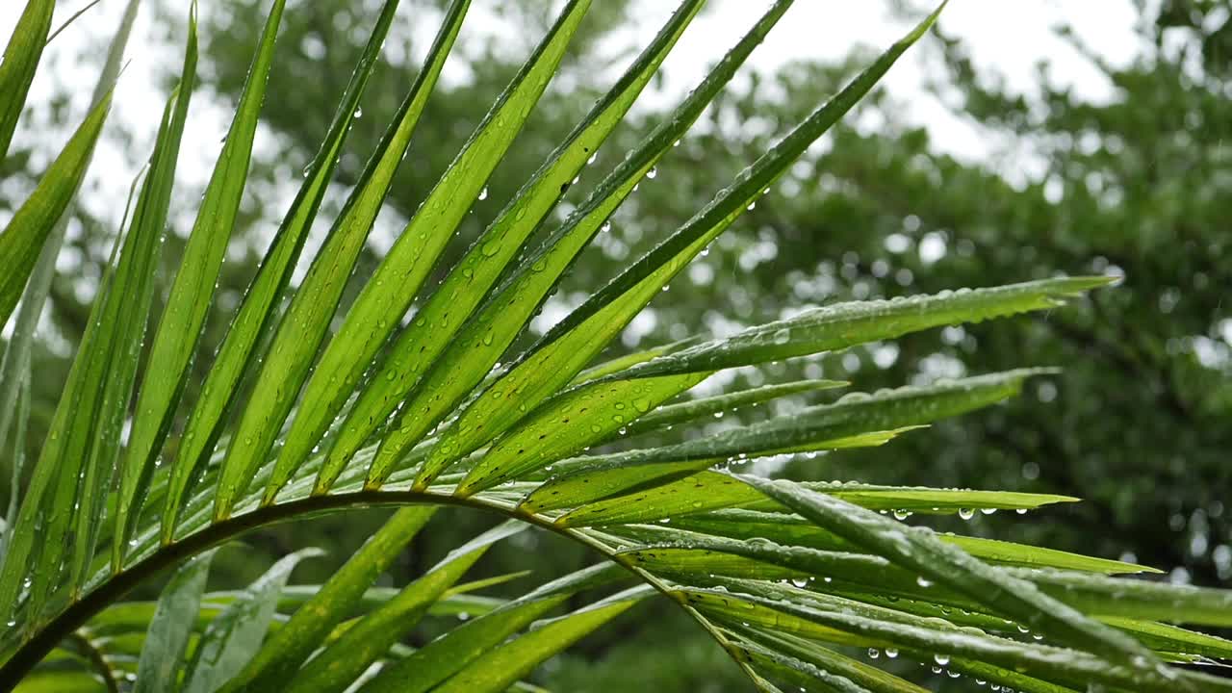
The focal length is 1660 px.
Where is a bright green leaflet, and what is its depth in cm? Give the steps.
Pixel: (131, 316)
Opposite edges: (71, 587), (194, 10)
Span in pixels = √((194 - 71)² + (587 - 10)²) = 590 px
Physical span ≈ 38.0 cm
Distance = focal length × physical span / span in pixels = 1660 × 38.0 / 590 = 106.9 cm
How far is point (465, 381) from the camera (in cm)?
102.9
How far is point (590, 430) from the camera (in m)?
1.022
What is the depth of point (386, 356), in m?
1.045
